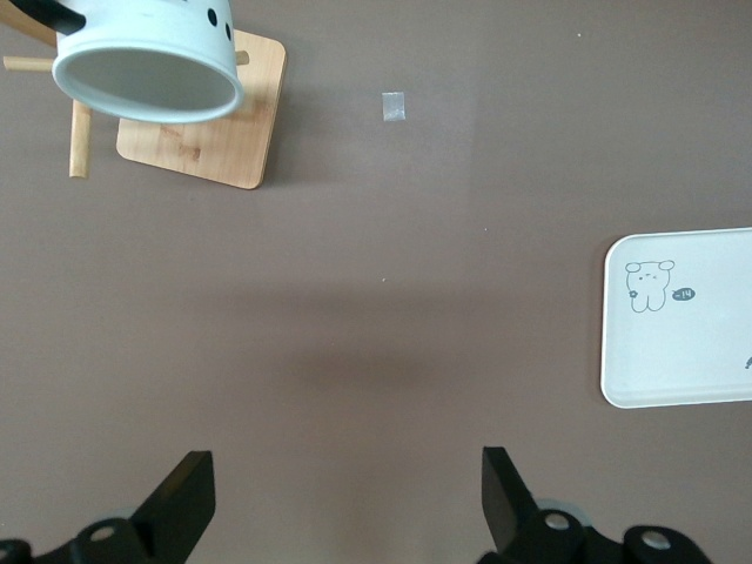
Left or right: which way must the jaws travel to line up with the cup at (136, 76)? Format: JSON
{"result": "left"}
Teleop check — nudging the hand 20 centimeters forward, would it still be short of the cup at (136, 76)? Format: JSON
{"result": false}
